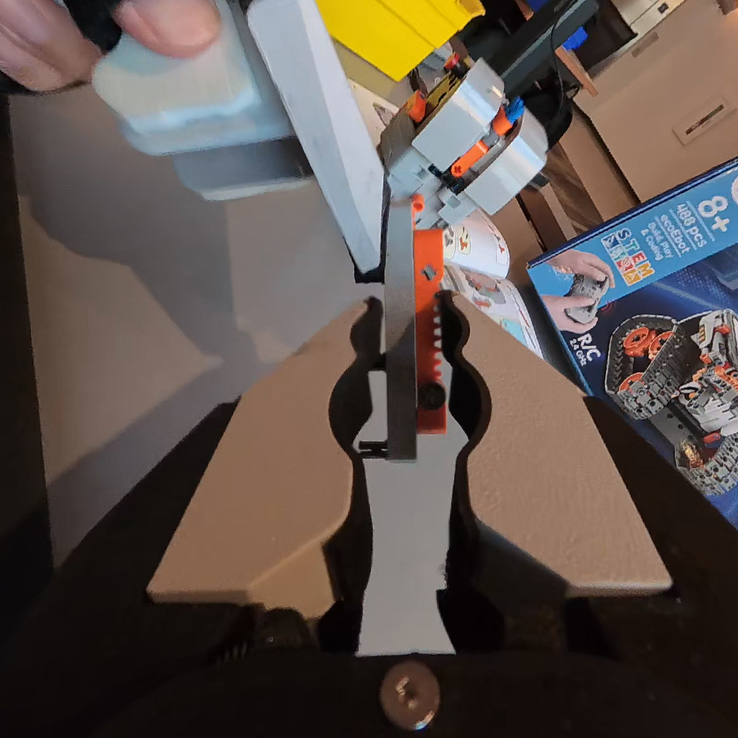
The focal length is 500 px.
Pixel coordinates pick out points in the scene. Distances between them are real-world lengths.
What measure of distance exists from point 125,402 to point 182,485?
0.109 metres

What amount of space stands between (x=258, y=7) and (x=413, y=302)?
7.5 centimetres

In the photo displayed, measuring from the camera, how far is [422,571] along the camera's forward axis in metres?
0.228

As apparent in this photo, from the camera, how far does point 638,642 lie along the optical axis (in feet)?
0.186

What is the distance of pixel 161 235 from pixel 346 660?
0.668 ft

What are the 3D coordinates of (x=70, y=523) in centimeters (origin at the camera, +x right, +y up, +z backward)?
(-8.3, -4.3, -15.3)

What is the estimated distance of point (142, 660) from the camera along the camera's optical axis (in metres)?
0.061

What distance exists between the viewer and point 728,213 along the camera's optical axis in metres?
0.372

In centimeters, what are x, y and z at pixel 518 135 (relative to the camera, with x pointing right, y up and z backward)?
(8.0, 12.4, -25.1)

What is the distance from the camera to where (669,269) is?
38.3cm

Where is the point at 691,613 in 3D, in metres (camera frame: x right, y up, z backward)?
(0.040, -0.030, -0.059)

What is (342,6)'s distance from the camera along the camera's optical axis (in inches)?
15.97

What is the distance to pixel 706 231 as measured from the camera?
0.376 metres

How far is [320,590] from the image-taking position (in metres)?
0.073

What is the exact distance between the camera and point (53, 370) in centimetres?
16.9

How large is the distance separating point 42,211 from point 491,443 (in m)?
0.186
